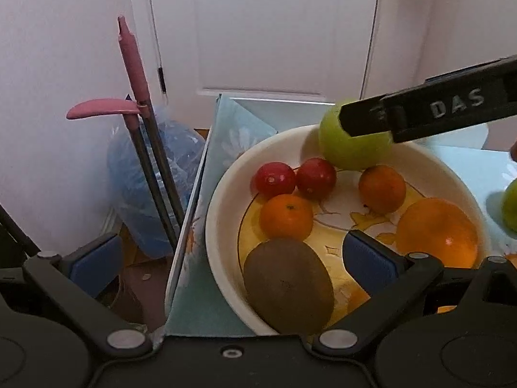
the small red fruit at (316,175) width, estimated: 31 millimetres.
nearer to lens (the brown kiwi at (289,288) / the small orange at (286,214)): The brown kiwi.
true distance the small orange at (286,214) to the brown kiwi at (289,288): 55 millimetres.
